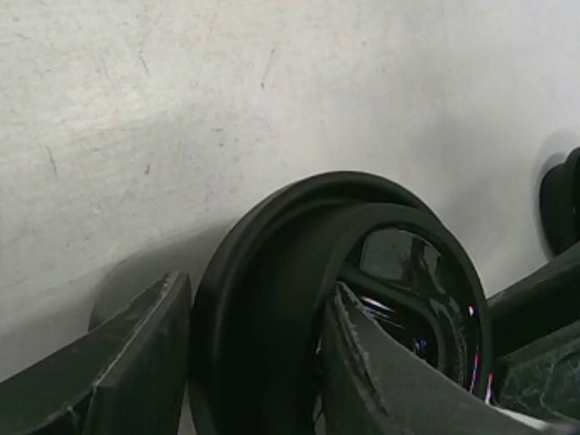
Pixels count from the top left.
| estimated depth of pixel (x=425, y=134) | 13.7 inches |
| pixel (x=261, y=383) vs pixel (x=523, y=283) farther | pixel (x=523, y=283) |
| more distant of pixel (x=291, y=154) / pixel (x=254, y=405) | pixel (x=291, y=154) |
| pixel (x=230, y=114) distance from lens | 10.4 inches |
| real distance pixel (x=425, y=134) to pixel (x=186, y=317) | 9.2 inches |
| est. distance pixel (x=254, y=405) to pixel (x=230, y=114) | 5.8 inches |
